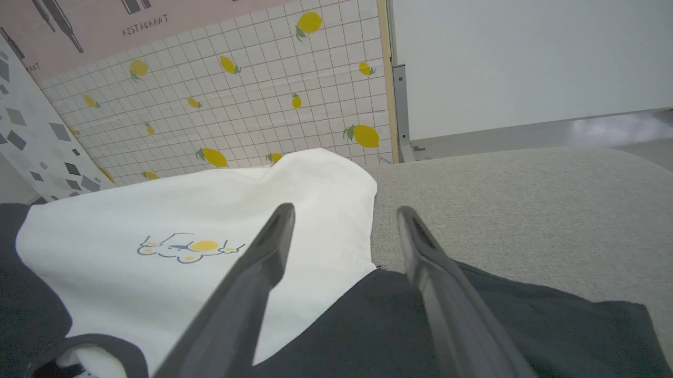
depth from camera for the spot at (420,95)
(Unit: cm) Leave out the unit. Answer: 94.8
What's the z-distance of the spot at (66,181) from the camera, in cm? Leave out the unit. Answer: 116.9
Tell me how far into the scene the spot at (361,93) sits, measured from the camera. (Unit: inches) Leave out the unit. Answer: 31.3
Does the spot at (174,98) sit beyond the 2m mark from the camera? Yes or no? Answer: No
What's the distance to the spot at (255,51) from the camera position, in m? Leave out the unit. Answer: 0.763
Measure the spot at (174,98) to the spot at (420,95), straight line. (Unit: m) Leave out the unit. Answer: 0.874
